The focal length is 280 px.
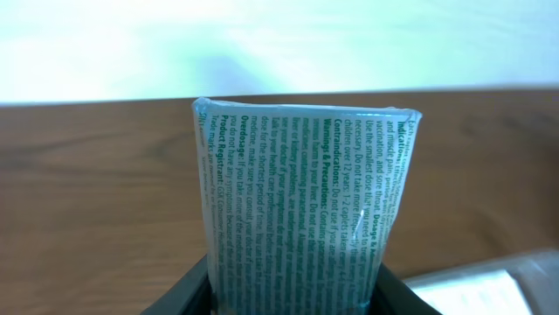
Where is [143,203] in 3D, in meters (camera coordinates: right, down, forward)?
(-0.196, 0.064, 0.400)

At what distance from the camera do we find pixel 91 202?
0.394m

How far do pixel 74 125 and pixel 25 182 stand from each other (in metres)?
0.104

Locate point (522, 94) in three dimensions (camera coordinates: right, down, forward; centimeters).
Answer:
(48.4, -12.8, 56.5)

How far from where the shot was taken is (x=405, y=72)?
0.493m

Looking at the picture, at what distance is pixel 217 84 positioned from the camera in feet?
1.505

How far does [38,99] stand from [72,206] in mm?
191

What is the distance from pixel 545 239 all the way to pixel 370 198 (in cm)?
54.4

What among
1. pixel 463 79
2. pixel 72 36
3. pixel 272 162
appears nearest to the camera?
pixel 272 162

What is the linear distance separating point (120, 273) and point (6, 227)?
0.167 m

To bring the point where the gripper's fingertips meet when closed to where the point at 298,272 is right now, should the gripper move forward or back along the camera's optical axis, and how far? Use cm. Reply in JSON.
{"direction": "back", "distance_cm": 3.0}

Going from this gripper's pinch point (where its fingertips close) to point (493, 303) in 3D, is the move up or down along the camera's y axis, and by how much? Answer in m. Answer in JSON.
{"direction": "down", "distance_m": 0.134}

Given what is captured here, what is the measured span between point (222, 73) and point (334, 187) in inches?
16.24

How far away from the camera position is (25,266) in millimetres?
352

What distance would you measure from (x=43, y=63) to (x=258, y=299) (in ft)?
1.547

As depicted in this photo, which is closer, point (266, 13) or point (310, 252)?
point (310, 252)

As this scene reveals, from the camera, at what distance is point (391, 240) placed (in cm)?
40.9

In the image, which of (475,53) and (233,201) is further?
(475,53)

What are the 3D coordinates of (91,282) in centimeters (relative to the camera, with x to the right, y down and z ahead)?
(-23.9, 15.5, 35.1)

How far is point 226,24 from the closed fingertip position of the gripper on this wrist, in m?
0.340

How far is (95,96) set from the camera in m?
0.451

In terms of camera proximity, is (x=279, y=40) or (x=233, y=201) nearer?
(x=233, y=201)

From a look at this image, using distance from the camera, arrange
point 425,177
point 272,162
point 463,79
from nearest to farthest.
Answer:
point 272,162, point 425,177, point 463,79

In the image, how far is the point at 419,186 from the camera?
17.80 inches

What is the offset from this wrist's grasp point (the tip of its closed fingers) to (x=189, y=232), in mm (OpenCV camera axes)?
(-127, 68, 293)

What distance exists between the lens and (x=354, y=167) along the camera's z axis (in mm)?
63

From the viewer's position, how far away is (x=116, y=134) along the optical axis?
44.4 centimetres
